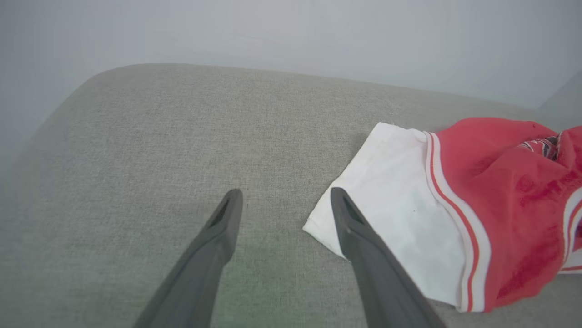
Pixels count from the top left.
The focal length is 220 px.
The depth of the spot at (337, 129) is 24.9 cm.
The depth of the spot at (134, 241) is 15.7 cm.
The depth of the spot at (493, 124) is 23.7 cm.
The depth of the spot at (519, 75) is 49.2 cm.
